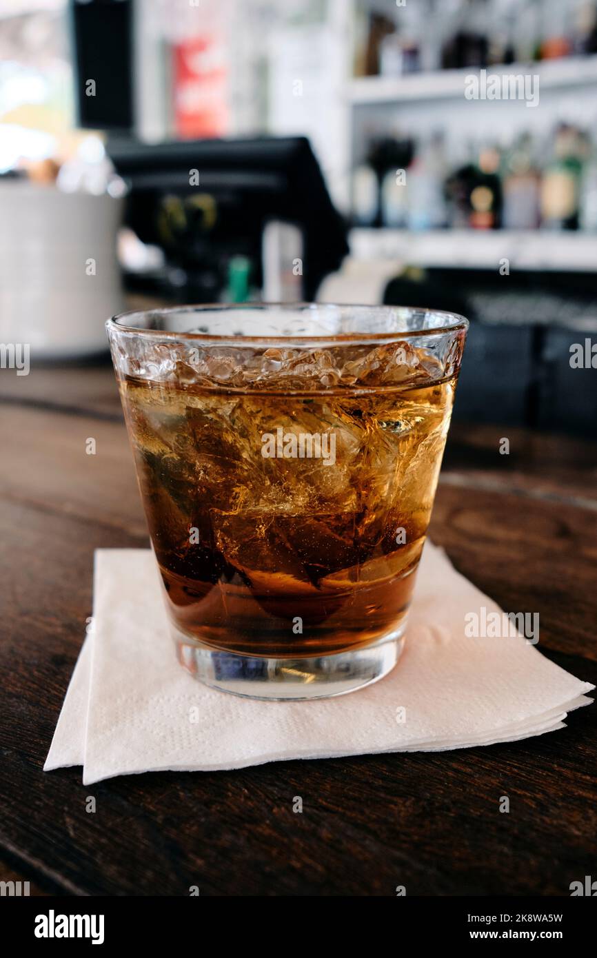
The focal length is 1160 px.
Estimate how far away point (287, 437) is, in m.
0.28
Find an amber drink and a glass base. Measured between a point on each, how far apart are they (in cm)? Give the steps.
Amber drink: at (287, 481), depth ≈ 28.2 cm
Glass base: at (290, 668), depth ≈ 29.0 cm
Offset in the image plane ≈ 4.7 cm
Depth offset = 29.0 − 28.2 = 0.8 cm
Distance = √(offset in the image plane² + depth offset²) = √(4.7² + 0.8²) = 4.8 cm
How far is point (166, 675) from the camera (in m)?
0.30
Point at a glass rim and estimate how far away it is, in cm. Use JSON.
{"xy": [287, 339], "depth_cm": 25.7}
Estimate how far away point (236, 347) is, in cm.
26.6
